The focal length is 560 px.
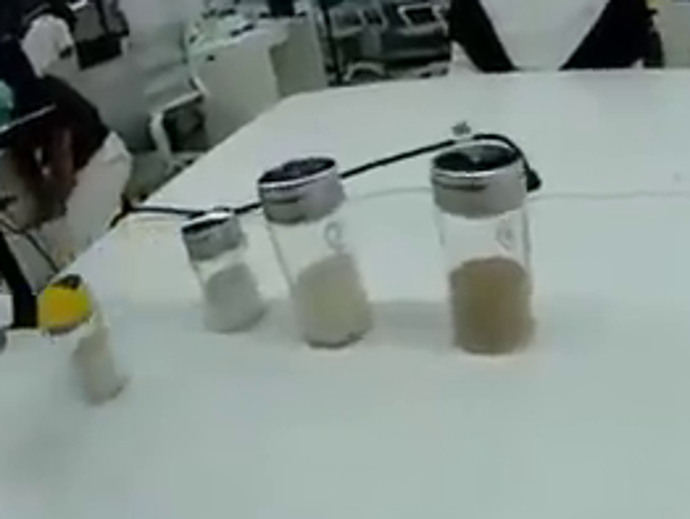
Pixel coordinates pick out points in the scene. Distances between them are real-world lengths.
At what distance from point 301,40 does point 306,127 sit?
3.283m

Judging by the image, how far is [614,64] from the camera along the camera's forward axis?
0.983 metres

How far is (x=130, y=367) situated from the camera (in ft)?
1.402

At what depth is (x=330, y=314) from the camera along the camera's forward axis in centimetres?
38.0

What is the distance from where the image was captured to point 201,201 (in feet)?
2.386

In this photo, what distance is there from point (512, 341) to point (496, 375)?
2.8 cm

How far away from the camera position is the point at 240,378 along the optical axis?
0.383 m

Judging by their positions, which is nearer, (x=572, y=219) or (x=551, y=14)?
(x=572, y=219)

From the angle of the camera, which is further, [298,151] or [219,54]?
[219,54]

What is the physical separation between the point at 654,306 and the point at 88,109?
2144mm

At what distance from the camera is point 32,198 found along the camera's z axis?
6.113ft

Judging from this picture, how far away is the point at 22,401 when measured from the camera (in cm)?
41.7

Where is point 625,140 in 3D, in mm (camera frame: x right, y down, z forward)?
(347, -155, 622)

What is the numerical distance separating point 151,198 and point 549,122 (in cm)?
59.0

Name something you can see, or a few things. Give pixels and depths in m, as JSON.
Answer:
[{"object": "white table", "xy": [636, 454], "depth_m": 0.246}]

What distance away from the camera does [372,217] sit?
0.564m

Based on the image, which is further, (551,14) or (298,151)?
(551,14)

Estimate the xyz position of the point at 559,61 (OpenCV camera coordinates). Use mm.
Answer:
(441, -426, 1056)
